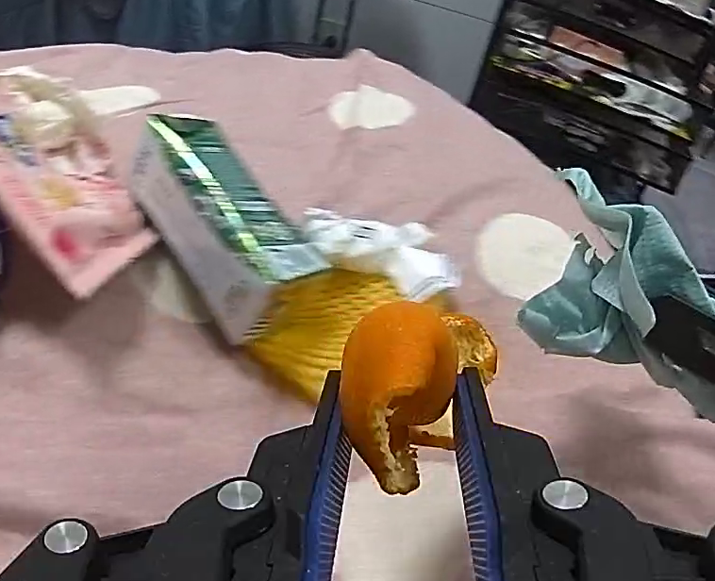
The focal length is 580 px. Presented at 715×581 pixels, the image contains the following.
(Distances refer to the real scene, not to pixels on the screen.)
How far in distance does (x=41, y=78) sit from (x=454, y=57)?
1199 millimetres

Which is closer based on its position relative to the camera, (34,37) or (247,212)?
(247,212)

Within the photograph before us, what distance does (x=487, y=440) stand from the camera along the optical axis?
0.092 meters

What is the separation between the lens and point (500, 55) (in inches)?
29.77

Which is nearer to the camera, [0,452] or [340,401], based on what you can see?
[340,401]

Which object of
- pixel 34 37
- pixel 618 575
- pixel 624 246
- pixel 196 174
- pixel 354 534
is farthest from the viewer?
pixel 34 37

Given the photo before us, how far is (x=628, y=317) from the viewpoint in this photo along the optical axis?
0.567ft

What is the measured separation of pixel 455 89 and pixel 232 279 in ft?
4.199

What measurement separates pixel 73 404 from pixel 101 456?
1.30 inches

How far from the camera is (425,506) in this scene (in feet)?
0.690

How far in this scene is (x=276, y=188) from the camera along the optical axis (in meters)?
0.344

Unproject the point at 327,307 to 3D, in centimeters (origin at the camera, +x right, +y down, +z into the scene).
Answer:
(-1.6, 0.9, 30.3)

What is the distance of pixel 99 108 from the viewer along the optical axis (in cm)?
37.9

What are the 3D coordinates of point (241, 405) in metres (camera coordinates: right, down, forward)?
(-0.055, 0.054, 0.265)

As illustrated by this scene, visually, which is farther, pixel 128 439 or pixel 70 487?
pixel 128 439

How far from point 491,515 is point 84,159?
13.11 inches

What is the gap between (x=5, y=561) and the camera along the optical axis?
155mm

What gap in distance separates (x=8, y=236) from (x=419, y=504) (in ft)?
0.685

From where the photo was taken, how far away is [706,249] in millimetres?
2070

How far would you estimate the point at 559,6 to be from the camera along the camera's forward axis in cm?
77.3

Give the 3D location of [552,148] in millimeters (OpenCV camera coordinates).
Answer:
(272, -197, 763)

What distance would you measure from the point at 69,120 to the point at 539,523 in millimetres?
351

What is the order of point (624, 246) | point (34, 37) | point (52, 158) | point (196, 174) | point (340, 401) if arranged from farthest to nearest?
point (34, 37)
point (52, 158)
point (196, 174)
point (624, 246)
point (340, 401)
